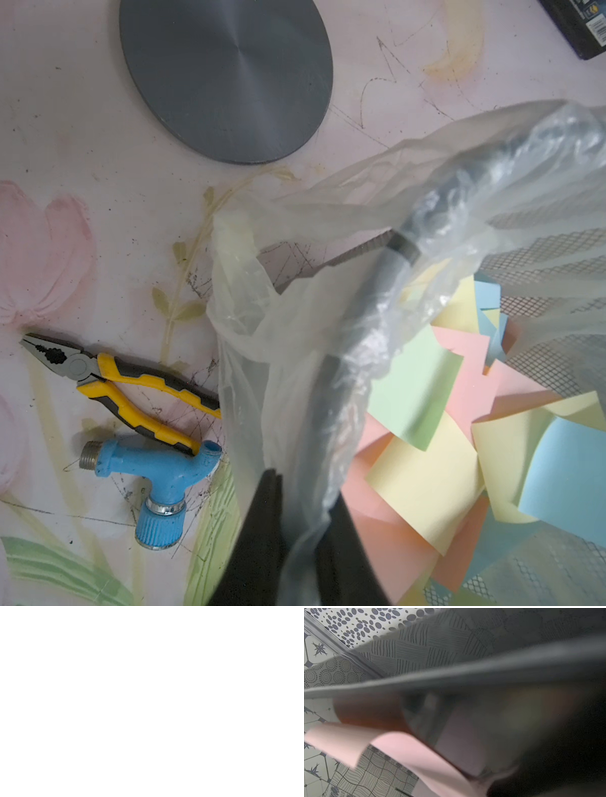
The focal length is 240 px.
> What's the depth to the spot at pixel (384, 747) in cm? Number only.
7.1
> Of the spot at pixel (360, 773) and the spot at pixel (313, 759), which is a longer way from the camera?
spot at pixel (360, 773)
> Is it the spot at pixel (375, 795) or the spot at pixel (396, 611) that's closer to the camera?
spot at pixel (396, 611)
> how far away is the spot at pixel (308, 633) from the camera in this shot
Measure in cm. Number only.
62.7
